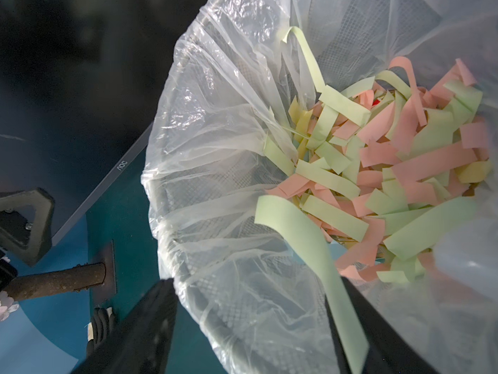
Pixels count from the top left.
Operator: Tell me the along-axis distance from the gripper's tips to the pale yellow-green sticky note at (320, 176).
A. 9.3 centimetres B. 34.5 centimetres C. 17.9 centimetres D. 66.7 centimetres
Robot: C.
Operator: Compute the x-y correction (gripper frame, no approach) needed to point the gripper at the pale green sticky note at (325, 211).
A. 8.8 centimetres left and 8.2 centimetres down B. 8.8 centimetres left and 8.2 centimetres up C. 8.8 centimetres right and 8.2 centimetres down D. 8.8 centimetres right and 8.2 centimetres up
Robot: C.
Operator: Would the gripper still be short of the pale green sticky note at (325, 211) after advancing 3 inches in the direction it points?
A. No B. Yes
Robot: B.
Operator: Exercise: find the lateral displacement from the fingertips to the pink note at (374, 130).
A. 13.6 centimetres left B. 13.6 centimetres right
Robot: B.
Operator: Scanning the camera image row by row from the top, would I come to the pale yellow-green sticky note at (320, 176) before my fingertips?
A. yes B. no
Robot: A.
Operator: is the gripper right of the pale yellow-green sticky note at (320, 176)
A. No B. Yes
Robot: A.
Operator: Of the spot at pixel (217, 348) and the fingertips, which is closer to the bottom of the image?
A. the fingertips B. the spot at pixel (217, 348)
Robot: B.
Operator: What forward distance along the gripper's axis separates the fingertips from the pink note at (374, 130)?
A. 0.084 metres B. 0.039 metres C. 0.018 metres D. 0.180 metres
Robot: D.
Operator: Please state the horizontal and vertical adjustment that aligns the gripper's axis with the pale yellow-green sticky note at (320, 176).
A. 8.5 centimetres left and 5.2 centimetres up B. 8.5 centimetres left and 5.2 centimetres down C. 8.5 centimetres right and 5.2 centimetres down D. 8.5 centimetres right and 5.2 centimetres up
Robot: C.
